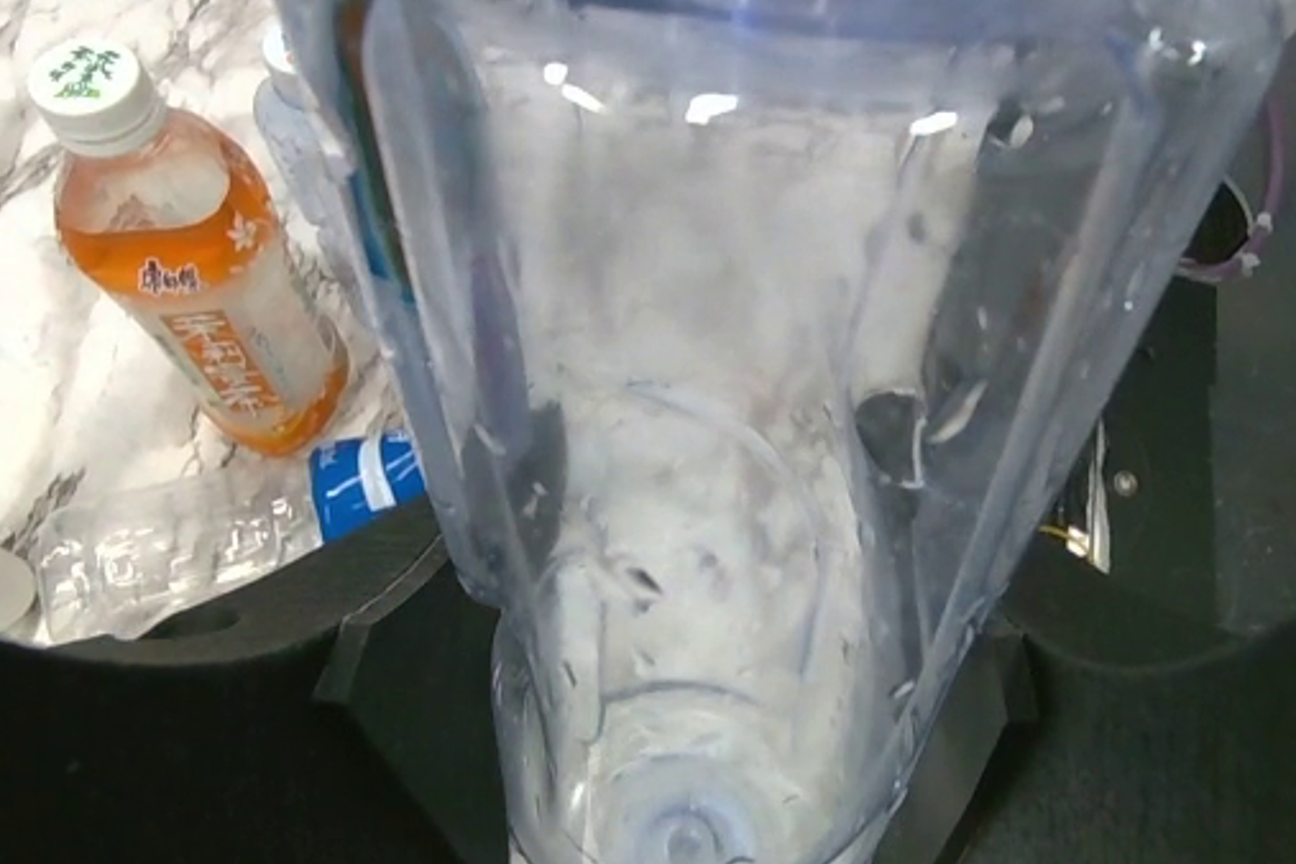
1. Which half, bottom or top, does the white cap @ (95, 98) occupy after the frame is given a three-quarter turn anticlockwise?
Top
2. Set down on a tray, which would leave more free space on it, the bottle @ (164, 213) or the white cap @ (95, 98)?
The white cap
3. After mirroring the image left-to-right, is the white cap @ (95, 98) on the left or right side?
Right
